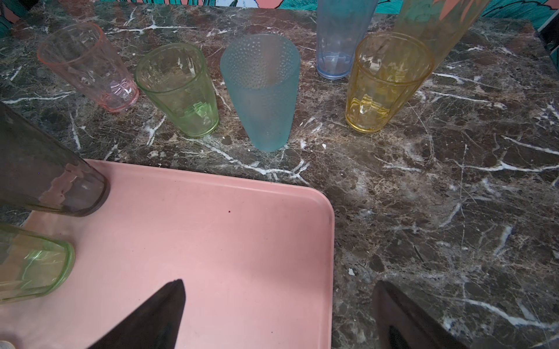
- From the camera's view, which side of the tall amber tumbler seen at 435,27 faces away from the short pink tumbler seen at 87,66, left or right, so a sideways reach there won't hit the short pink tumbler seen at 87,66?
- Right
- If the gripper is at the image centre, which way, right or left, must it move in the image to get away from the tall amber tumbler seen at 435,27?
- Left
- If the robot finishes with the short amber tumbler seen at 387,81 and moves on to the frosted teal-grey tumbler seen at 261,94, is its sideways motion in the image to the right or left?
- Left
- With pixel rows counted downward from the top edge, which has the smaller row number, the frosted teal-grey tumbler seen at 261,94 or the tall lilac-blue tumbler seen at 341,39?
- The tall lilac-blue tumbler
- After the wrist spins the camera 360 degrees about its viewing axis, where does the short pink tumbler seen at 87,66 appear, left or right?
- Left
